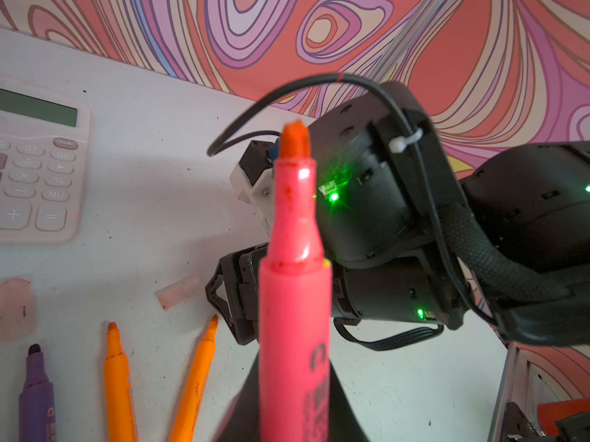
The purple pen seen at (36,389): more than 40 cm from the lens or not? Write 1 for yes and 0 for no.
0
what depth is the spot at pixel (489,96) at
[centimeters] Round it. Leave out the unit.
59
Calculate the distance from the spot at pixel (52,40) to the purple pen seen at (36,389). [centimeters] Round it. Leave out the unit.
46
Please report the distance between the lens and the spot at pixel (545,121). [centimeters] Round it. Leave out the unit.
53
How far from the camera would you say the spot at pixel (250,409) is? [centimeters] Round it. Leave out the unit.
6
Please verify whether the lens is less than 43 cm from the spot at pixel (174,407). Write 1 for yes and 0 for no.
1
